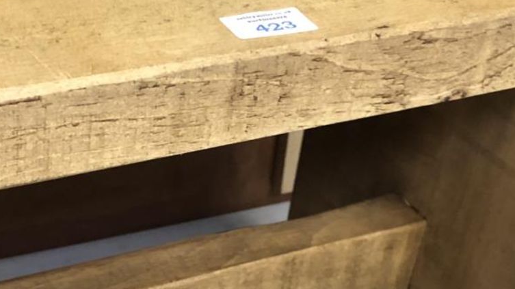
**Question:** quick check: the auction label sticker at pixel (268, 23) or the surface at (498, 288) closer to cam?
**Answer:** The auction label sticker at pixel (268, 23) is the nearer one.

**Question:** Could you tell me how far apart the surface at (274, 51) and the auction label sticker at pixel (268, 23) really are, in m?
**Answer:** My estimate is 0.020 meters.

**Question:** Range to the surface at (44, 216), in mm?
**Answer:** Somewhere near 991 millimeters.

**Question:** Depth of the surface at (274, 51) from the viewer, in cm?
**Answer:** About 54.8 centimeters from the camera.

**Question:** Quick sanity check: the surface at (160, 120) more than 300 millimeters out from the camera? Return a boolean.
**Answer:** true

